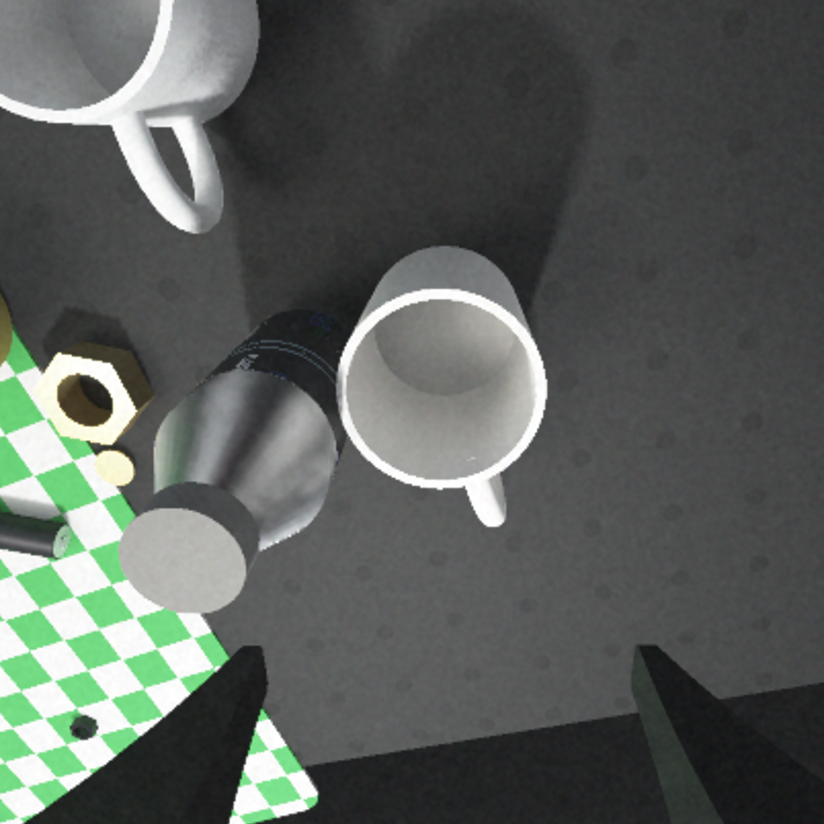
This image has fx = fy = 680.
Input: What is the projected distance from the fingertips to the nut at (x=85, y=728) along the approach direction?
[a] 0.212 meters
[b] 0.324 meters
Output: a
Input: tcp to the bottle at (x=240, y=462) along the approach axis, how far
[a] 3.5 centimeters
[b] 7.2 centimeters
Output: b
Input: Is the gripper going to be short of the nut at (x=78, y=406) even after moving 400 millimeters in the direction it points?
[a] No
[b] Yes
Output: a
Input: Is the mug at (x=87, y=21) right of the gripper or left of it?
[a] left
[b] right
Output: a
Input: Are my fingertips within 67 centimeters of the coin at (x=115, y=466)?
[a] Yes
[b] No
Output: a
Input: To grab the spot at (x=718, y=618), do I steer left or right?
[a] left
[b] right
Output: b
